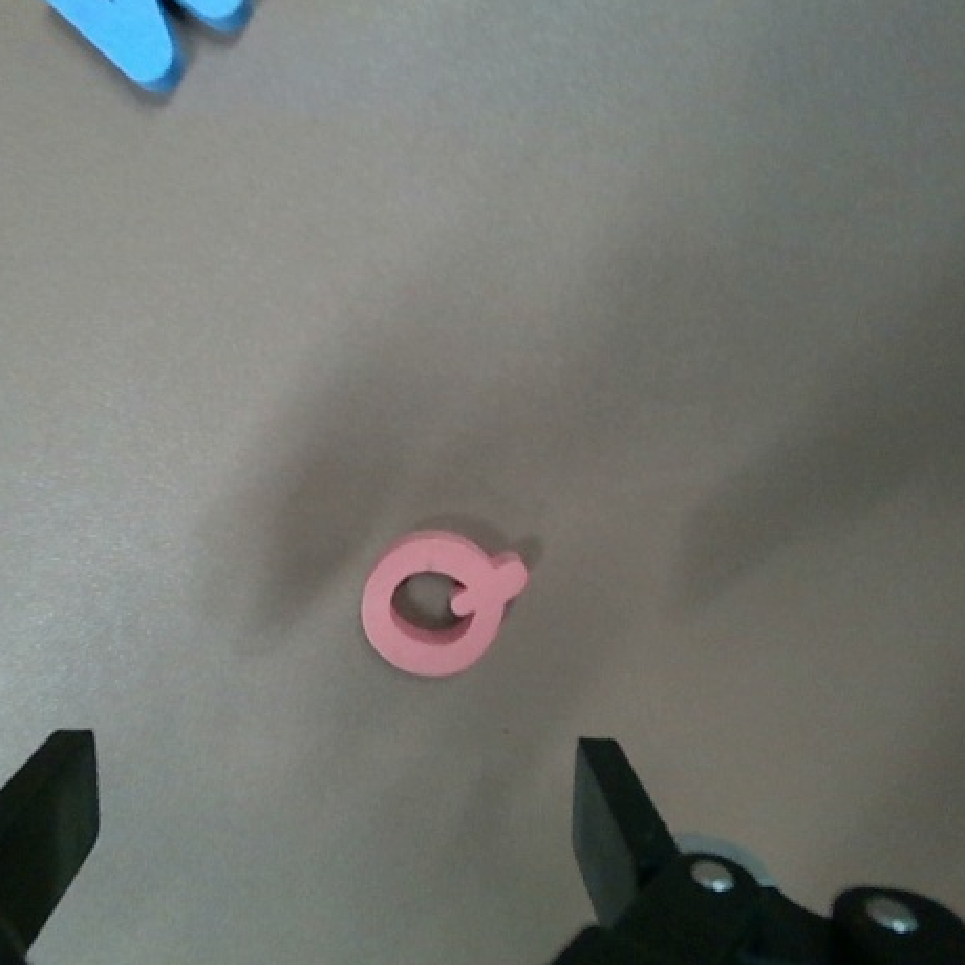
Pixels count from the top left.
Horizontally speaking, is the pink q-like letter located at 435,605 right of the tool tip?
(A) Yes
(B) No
(A)

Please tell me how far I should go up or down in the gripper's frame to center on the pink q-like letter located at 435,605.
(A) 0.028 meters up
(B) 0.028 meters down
(A)

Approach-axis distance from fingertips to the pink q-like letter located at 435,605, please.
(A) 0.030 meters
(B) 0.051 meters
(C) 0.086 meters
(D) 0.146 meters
(A)

